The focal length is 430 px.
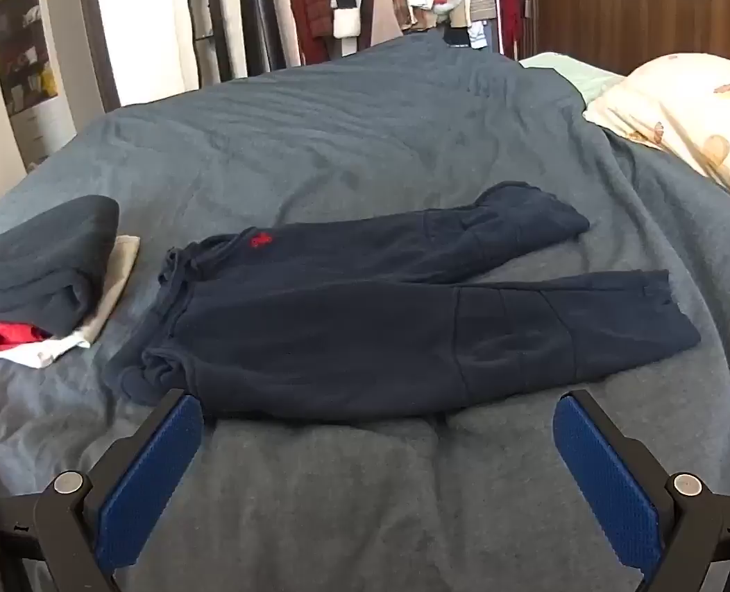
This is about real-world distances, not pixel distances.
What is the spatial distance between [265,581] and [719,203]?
54.0cm

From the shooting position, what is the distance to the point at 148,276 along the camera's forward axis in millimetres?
479

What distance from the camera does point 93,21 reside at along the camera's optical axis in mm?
2588

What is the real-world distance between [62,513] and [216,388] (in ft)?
0.815

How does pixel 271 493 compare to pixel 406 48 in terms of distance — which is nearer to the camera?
pixel 271 493

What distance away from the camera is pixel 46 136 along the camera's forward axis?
280.7 centimetres

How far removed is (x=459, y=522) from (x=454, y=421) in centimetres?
8.2

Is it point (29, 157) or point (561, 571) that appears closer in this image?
point (561, 571)

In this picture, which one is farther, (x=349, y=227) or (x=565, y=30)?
(x=565, y=30)

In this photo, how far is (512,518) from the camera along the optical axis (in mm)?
207

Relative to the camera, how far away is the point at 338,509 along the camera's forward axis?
236 millimetres

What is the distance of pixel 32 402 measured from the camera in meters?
0.311

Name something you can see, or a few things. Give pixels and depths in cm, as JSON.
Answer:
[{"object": "small red embroidered emblem", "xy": [261, 241], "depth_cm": 46.6}, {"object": "blue-grey blanket", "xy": [372, 514], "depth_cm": 23.3}]

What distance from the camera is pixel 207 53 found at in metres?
1.739

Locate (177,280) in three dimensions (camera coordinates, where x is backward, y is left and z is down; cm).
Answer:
(-39.9, 18.7, -1.3)

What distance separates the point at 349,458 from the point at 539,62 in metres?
1.232

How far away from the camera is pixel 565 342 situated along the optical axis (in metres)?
0.294

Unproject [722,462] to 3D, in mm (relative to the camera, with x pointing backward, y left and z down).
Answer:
(-184, -221, 111)
